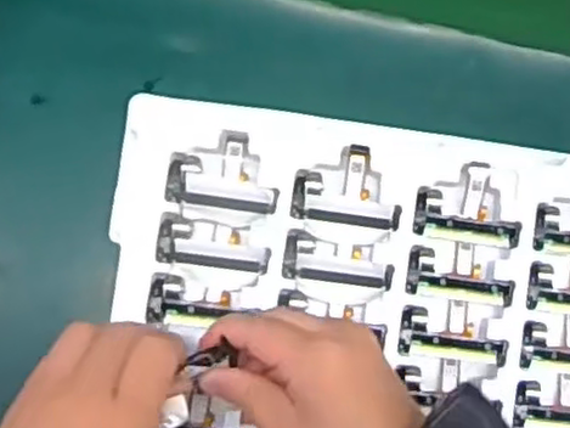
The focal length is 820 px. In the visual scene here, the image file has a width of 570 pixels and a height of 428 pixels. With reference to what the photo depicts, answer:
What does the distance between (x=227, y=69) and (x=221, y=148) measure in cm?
5.2

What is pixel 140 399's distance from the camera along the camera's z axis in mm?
404

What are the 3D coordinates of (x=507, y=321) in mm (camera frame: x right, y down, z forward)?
(138, 67, 494)

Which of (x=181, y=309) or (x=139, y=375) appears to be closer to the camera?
(x=139, y=375)

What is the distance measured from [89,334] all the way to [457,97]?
0.282m

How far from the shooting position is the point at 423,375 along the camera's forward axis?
49.8 cm

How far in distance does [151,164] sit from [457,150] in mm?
191

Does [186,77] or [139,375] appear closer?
[139,375]

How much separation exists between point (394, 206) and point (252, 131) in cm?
10.1

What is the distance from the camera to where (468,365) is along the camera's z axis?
505 millimetres

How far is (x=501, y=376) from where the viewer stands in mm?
488

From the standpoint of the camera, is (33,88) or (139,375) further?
(33,88)

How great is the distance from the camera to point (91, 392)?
40.4cm

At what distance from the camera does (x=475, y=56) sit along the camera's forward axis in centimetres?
53.9

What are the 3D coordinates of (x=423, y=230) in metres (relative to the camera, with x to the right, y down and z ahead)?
(0.088, 0.010, 0.512)

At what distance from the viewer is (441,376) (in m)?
0.503

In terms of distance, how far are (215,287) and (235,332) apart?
0.271 feet

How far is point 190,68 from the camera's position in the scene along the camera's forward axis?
1.777ft

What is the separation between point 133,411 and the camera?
400mm

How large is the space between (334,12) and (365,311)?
0.191 meters

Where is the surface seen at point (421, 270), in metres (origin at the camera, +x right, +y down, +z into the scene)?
(0.086, 0.035, 0.506)
